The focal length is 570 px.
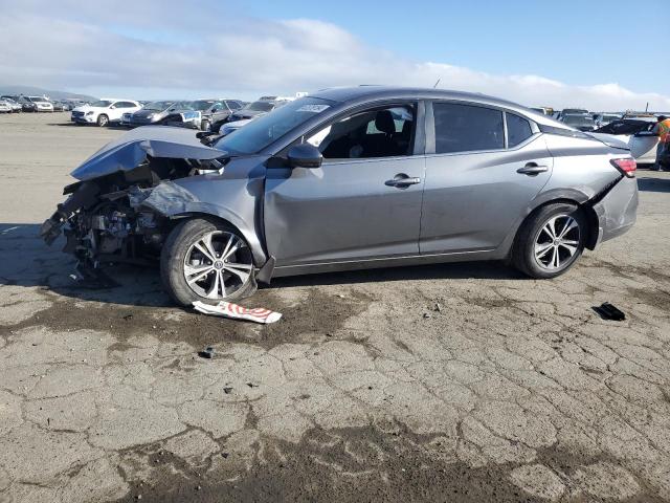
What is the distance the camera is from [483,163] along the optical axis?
5.05 m

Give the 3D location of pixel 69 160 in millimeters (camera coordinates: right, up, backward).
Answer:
(-6430, 2194, -13758)

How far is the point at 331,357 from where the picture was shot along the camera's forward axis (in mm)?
3861

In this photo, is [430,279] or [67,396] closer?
[67,396]

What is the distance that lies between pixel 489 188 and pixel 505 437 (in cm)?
257

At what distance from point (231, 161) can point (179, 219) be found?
623mm

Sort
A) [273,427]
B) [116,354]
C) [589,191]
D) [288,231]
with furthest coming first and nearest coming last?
[589,191] → [288,231] → [116,354] → [273,427]

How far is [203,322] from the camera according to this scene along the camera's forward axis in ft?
14.1

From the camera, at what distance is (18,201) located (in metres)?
8.27

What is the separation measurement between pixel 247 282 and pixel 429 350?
1.59m

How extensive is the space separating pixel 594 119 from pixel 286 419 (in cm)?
3015

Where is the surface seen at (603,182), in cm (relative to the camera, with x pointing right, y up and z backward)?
(258, 66, -546)

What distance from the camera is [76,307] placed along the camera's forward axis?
4504 millimetres

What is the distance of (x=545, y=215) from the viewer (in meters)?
5.29

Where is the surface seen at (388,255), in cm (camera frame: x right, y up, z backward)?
(47, -3, -494)

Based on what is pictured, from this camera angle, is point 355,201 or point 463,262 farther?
point 463,262

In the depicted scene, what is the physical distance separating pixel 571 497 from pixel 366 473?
3.12 ft

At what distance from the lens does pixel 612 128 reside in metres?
17.6

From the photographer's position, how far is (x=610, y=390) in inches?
142

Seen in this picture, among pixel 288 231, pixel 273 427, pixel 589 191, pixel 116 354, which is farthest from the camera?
pixel 589 191

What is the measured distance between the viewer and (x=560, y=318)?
470 centimetres

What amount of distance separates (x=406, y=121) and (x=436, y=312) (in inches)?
66.5

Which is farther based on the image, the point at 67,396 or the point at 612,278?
the point at 612,278
